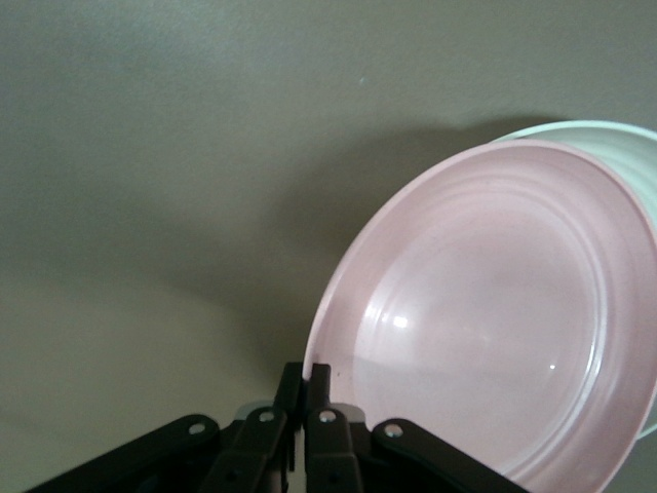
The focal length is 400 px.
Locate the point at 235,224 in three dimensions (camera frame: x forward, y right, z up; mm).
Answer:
(220, -53, 15)

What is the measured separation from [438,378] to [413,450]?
0.264 feet

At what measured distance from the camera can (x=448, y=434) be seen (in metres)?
0.180

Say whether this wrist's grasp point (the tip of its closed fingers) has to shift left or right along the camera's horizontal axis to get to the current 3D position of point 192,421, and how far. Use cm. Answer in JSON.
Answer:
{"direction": "left", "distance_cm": 2.9}

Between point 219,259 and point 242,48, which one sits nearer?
point 242,48

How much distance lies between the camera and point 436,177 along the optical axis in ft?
0.501

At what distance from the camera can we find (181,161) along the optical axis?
8.29 inches

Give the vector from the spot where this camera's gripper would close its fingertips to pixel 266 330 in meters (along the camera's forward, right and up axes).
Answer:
(0.074, -0.029, 0.015)

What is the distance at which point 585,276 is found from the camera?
0.172 metres

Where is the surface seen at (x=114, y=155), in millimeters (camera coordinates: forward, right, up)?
(210, -115, 51)

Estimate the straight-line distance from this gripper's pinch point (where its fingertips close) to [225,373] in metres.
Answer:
0.101

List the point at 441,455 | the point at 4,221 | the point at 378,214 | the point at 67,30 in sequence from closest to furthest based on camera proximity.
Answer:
the point at 441,455 < the point at 378,214 < the point at 67,30 < the point at 4,221

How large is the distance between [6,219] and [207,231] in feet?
0.371

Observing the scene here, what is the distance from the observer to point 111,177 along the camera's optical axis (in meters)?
0.213

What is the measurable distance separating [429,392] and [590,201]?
0.105 m

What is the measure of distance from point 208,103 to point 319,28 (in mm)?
66

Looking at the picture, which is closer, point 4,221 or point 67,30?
point 67,30

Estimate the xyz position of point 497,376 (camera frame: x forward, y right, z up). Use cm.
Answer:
(18.0, 7.5, -5.7)

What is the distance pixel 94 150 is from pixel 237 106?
0.081 m

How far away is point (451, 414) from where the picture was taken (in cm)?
18.0

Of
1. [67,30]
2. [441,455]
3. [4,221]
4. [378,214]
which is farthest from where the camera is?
[4,221]

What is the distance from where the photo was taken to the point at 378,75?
0.648ft

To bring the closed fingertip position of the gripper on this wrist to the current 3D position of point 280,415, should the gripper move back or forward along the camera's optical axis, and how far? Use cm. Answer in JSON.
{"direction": "back", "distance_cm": 4.5}

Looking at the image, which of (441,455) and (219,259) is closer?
(441,455)

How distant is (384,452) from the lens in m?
0.106

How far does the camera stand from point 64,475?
0.092m

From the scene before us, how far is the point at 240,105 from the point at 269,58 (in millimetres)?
27
